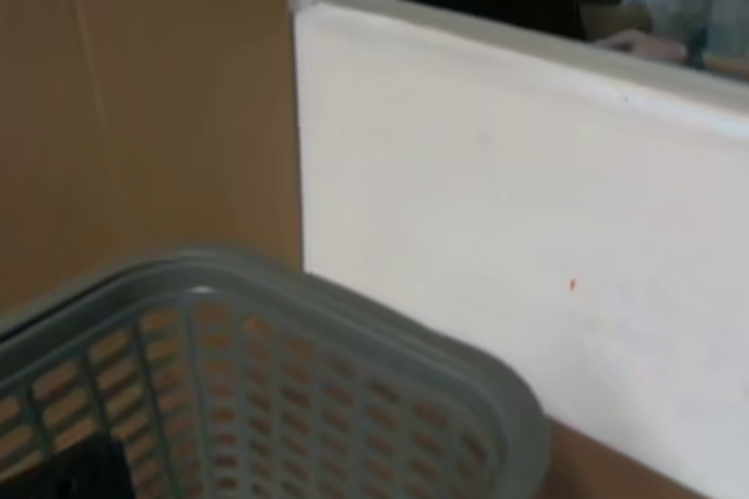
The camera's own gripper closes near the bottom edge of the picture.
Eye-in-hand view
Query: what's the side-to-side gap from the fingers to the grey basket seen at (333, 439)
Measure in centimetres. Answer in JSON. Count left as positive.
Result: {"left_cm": 7.9}
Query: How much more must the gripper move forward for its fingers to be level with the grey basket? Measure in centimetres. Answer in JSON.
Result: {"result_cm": 28.7}
